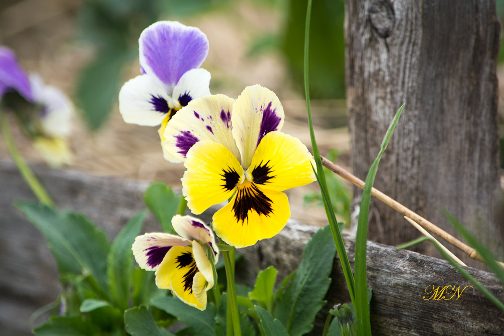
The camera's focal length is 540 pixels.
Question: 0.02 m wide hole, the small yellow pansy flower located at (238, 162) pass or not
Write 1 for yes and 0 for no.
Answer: 0

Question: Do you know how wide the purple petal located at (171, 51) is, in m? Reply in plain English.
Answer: Edge to edge, the purple petal located at (171, 51) spans 0.027 m.

